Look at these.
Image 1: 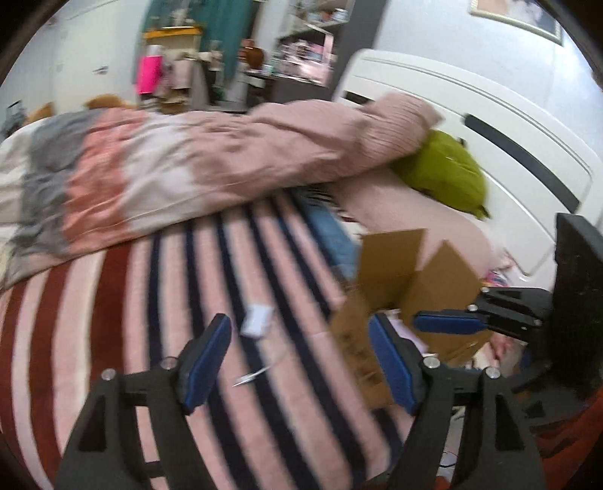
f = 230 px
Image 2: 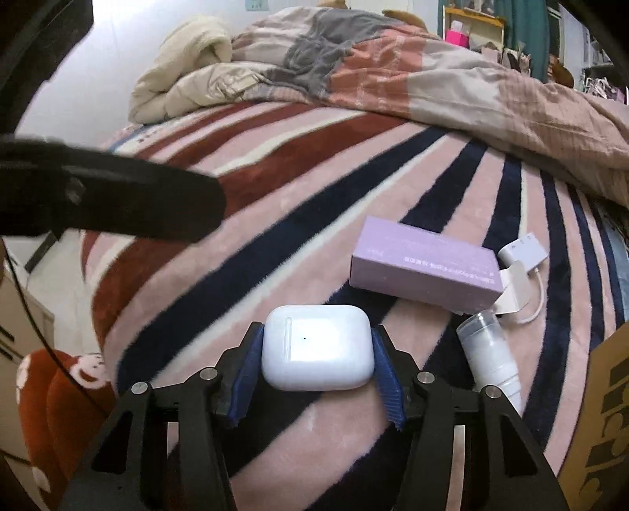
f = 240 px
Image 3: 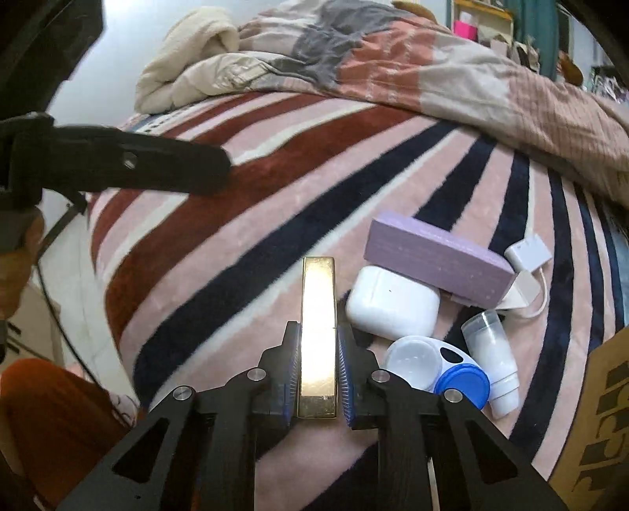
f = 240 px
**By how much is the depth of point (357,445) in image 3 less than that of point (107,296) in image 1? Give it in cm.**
18.6cm

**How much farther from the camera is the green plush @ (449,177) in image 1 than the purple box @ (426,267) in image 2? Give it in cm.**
42.8cm

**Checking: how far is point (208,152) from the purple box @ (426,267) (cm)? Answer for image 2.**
29.6cm

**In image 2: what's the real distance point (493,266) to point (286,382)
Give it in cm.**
12.2cm

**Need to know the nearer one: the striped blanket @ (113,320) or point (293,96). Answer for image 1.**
The striped blanket @ (113,320)

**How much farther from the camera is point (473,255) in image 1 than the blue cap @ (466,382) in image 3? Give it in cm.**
34.1cm

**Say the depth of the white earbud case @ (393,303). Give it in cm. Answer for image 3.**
11.7cm

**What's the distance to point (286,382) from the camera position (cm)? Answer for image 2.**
9.2cm

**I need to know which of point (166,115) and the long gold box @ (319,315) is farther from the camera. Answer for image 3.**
Point (166,115)

